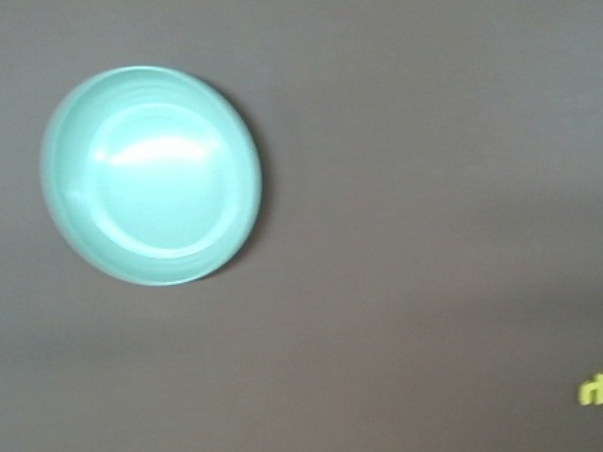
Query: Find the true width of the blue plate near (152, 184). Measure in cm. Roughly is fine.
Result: 20
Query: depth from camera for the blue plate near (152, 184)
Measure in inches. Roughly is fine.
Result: 20
